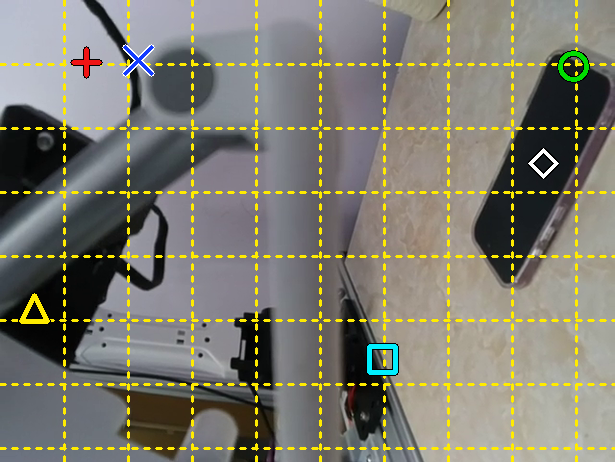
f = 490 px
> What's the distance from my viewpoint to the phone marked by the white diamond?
29.2 centimetres.
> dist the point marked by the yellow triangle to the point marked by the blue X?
51.5 centimetres.
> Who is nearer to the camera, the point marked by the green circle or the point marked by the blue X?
The point marked by the green circle.
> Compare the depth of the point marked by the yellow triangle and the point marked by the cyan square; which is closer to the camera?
The point marked by the yellow triangle.
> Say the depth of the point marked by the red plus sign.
60.9 centimetres.
